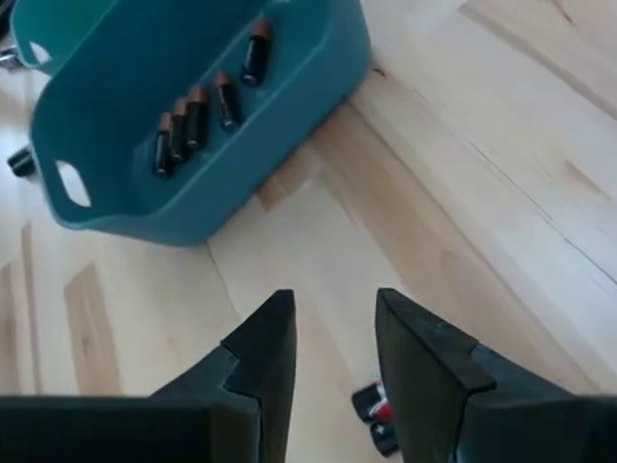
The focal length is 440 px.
[request] Please determine whether the surface at <44, 386> is closer to the camera than the surface at <494, 348>.
[reply] Nope
[request] Compute the depth of the surface at <257, 190> in camera coordinates. Give it in cm. Digits only.
[reply] 26.8
[request] Order the surface at <610, 182> and the surface at <213, 54> by distance to the camera: which is closest?
[reply] surface at <610, 182>
[request] Need the closer of the surface at <557, 90> and the surface at <58, 303> to the camera.
[reply] surface at <557, 90>
